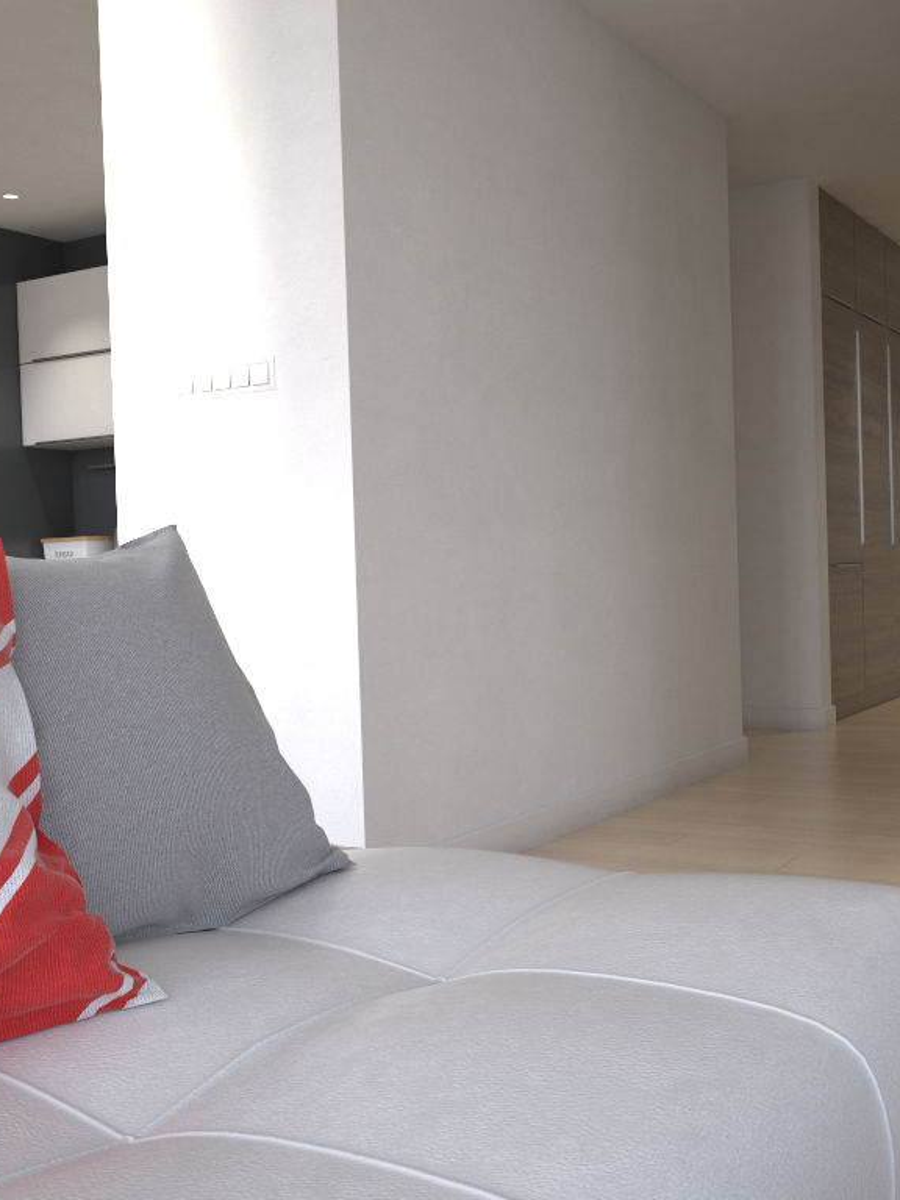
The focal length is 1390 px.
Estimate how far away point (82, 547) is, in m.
6.75
